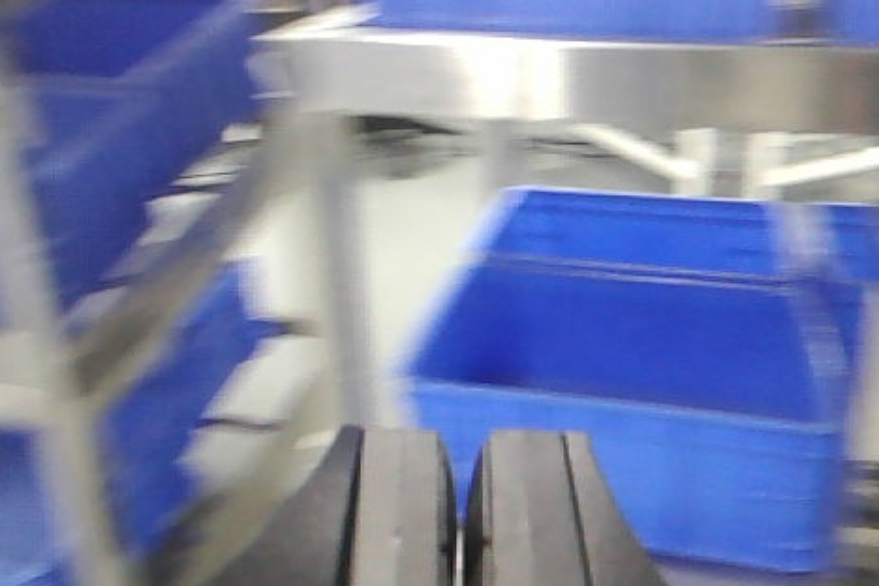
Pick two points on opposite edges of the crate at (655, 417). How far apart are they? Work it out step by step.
Actual size ≈ 37.3 cm
Endpoints: (409, 397), (840, 433)
Size in the image = √((840 − 409)² + (433 − 397)²) = 433 px
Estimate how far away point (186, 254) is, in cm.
111.2
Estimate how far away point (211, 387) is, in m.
1.555
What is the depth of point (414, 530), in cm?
9.4
